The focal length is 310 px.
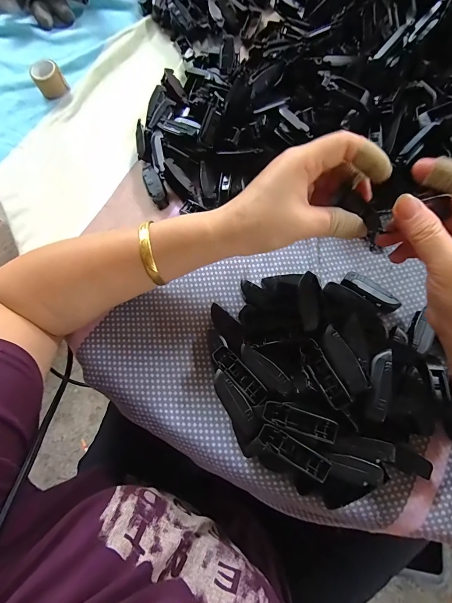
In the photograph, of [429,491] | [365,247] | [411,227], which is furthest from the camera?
[365,247]

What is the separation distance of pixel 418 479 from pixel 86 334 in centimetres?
32.3

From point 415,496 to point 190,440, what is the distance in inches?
7.53

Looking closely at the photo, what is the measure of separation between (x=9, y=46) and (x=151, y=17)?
0.647 ft

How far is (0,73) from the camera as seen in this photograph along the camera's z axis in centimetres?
39.9

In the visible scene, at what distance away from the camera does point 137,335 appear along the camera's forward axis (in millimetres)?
302

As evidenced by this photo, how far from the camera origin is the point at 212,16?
397 mm

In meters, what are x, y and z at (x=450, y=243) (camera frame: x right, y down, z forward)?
(0.138, -0.036, 0.192)

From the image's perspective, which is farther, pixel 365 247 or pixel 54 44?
pixel 54 44

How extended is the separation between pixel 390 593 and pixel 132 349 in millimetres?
672

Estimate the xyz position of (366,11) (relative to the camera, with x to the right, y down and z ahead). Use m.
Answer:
(0.159, -0.327, 0.352)

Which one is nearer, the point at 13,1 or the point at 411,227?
the point at 411,227

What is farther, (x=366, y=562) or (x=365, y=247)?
(x=366, y=562)

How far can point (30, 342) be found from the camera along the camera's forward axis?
0.821 ft

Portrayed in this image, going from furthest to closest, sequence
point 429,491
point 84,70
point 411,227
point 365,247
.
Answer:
1. point 84,70
2. point 365,247
3. point 429,491
4. point 411,227

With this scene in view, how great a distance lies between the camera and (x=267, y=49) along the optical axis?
36.5cm

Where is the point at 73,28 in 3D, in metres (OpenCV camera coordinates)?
(-0.209, -0.373, 0.426)

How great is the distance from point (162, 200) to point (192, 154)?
6.3cm

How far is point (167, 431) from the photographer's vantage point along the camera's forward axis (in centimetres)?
28.6

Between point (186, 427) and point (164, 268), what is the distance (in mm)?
142

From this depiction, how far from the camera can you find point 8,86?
15.56 inches

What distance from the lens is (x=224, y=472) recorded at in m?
0.273

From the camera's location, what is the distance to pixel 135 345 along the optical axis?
299 mm
